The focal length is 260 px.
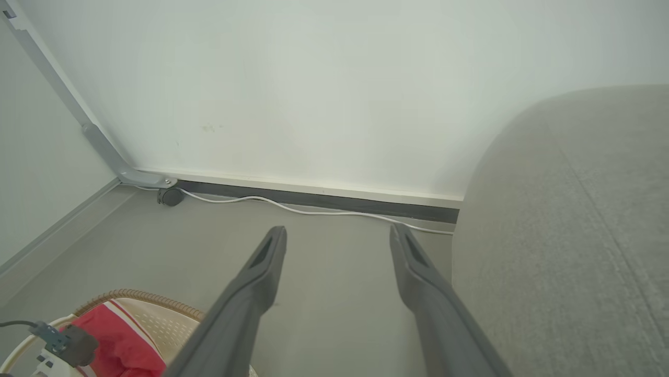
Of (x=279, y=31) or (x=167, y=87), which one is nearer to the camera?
(x=279, y=31)

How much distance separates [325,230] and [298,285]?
157 millimetres

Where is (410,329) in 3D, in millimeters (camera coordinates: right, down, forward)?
(131, 206, 427)

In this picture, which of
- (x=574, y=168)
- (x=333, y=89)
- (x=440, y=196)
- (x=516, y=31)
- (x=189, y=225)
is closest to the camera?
(x=574, y=168)

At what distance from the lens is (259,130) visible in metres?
0.59

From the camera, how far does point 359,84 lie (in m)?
0.46

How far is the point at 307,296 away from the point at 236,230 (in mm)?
283

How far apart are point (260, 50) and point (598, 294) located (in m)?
0.54

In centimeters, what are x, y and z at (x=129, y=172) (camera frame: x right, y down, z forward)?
(-63.5, -10.8, 79.1)

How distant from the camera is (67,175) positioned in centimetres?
67.2

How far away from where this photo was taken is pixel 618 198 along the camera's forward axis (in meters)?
0.14

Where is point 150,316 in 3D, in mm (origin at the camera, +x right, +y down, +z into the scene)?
(-274, 166, 379)

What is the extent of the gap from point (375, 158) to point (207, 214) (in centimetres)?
49.9

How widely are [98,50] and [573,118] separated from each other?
864 mm

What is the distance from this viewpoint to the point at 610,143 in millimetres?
169

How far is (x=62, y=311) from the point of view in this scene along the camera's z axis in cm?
53.6

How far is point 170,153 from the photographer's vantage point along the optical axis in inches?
29.11

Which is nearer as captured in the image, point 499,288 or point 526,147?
point 499,288

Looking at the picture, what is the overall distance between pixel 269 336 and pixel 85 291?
48.1cm

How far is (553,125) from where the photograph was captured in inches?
8.60

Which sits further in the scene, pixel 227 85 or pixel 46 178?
pixel 46 178

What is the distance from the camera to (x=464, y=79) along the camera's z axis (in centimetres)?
40.0

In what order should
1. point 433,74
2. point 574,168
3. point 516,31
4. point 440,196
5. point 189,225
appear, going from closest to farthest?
point 574,168
point 516,31
point 433,74
point 440,196
point 189,225
